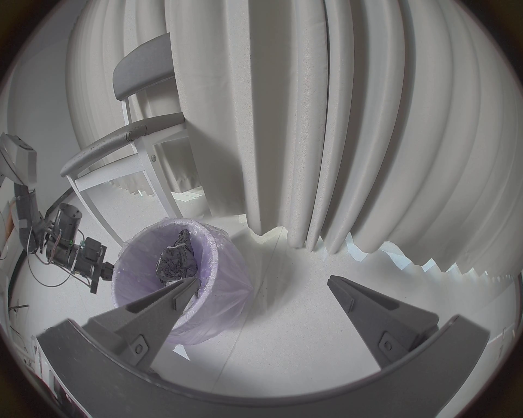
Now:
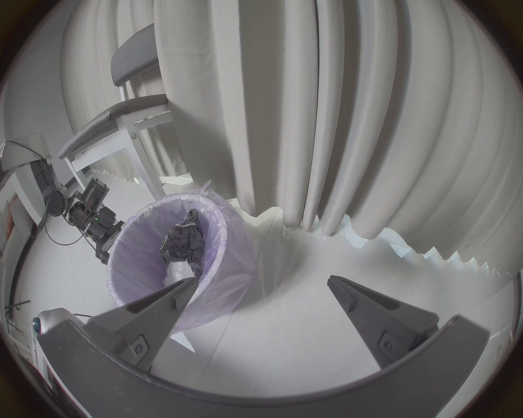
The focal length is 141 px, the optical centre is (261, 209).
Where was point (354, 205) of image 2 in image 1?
[357, 223]
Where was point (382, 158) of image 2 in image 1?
[383, 182]
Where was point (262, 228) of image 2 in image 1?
[267, 246]
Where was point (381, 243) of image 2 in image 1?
[382, 256]
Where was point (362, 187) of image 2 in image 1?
[363, 208]
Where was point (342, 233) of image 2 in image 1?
[344, 251]
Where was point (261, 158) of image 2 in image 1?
[268, 182]
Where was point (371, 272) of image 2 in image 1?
[372, 287]
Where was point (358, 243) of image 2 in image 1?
[360, 257]
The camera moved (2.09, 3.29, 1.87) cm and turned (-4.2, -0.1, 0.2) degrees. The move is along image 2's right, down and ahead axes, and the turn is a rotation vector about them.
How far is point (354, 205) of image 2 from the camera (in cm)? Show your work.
In image 1: (357, 223)
Lens distortion: too large to triangulate
Depth ≈ 41.9 cm
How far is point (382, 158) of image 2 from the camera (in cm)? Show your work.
In image 1: (383, 182)
Lens distortion: too large to triangulate
Depth ≈ 27.5 cm
